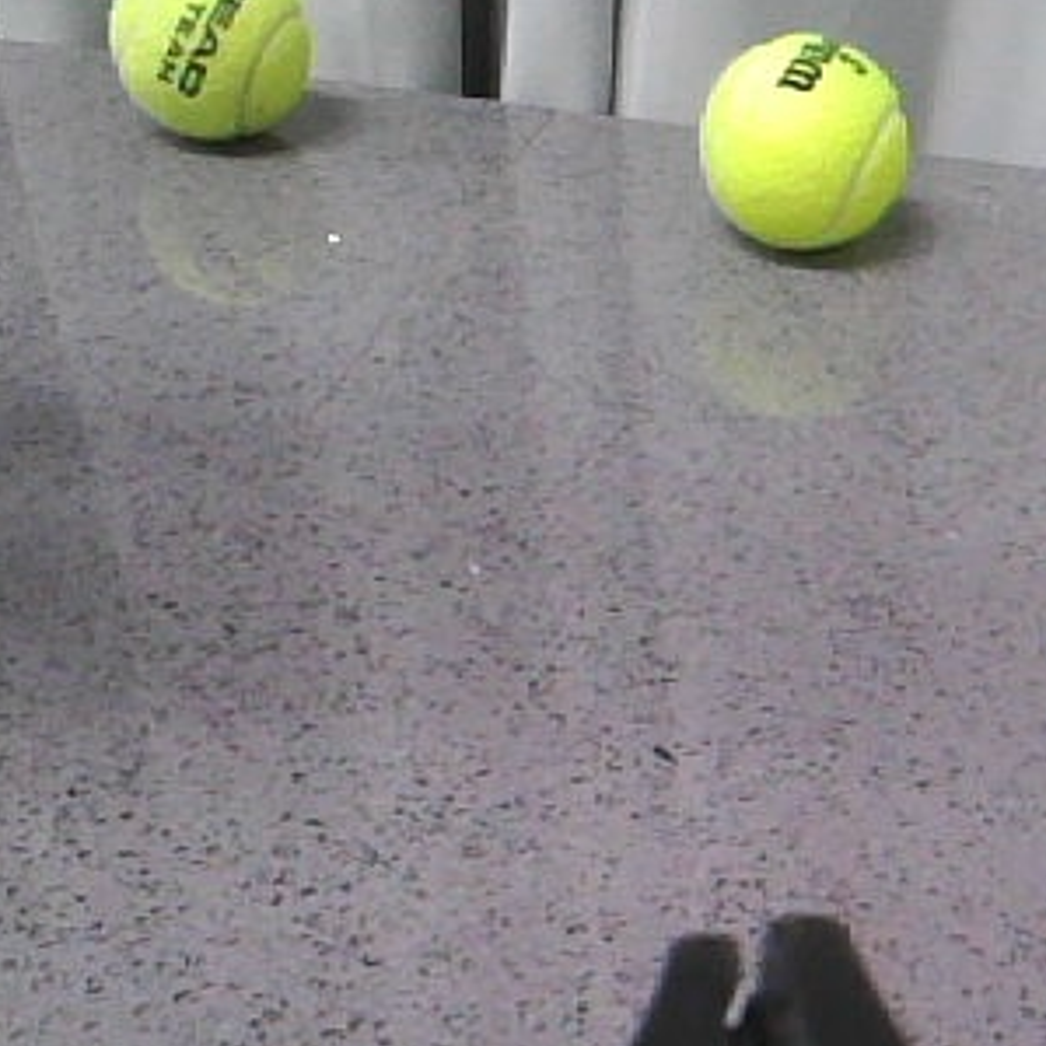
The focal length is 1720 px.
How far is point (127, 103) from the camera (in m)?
0.646
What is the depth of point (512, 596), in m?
0.407
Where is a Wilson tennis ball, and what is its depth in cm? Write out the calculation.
Location: (809, 145)
Edges: (804, 33), (804, 250)
Span in pixels = 250 − 33 = 217 px
Actual span ≈ 6.7 cm
Depth = focal length × actual span ÷ span in pixels = 1720 × 6.7 ÷ 217 = 53.1 cm
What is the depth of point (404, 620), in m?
0.397
